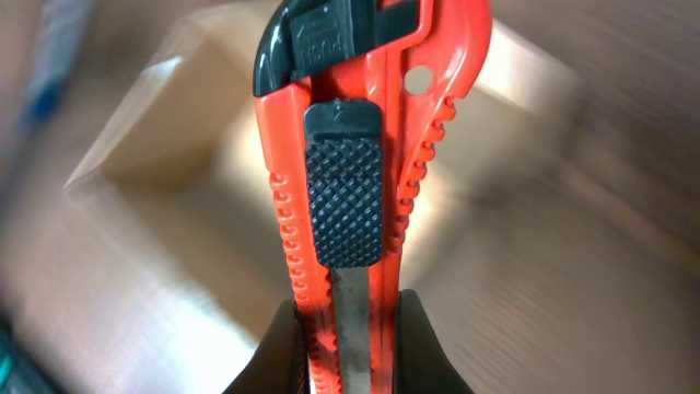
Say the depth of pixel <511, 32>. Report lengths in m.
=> 0.279 m.
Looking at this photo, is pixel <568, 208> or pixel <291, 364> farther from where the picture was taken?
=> Pixel <568, 208>.
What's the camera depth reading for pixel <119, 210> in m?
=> 0.322 m.
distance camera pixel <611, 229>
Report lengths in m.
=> 0.254 m.
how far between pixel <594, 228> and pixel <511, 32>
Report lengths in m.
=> 0.163 m.
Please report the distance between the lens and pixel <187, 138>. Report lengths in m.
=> 0.276 m.
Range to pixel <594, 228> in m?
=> 0.256 m.
